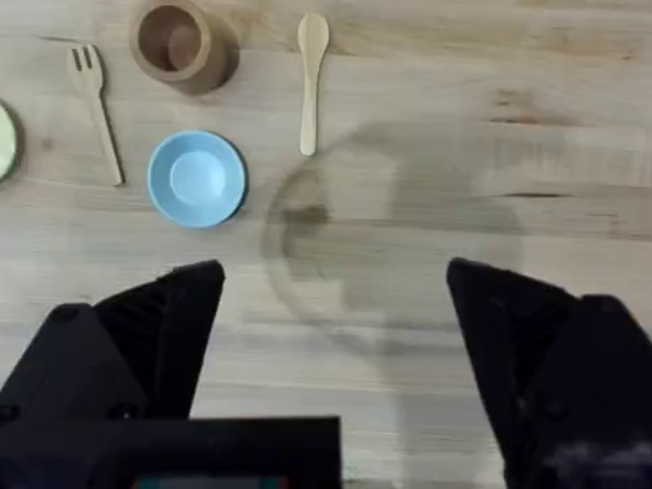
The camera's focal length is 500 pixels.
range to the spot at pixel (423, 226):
0.416 m
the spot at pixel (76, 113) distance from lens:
0.404 m
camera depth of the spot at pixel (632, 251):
0.418 m
